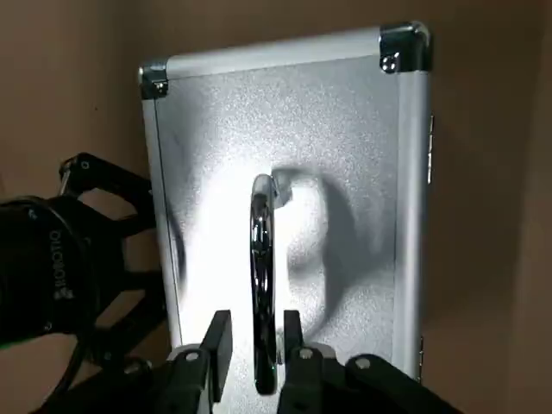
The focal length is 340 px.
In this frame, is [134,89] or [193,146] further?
[134,89]

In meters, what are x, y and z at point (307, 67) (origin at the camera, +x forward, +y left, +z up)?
(0.157, -0.014, 0.067)

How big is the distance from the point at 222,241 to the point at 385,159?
99mm

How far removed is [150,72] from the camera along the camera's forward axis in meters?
0.183

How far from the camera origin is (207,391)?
0.340ft

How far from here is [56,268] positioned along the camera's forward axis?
0.187 m

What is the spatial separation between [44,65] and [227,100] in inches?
14.62

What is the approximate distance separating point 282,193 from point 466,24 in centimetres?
22.3

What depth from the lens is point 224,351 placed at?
13.4 cm

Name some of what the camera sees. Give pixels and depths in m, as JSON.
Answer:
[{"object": "chrome handle", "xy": [261, 259], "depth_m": 0.134}]

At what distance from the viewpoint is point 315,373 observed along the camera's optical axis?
0.097 metres

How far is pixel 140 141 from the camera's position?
0.387 metres

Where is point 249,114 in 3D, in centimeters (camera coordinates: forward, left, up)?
(17.1, 1.4, 4.8)

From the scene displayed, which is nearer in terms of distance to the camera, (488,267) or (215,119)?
(215,119)

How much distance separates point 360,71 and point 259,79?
0.049m

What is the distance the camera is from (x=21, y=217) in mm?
182

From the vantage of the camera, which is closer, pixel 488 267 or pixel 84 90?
pixel 488 267

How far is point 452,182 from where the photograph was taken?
292mm
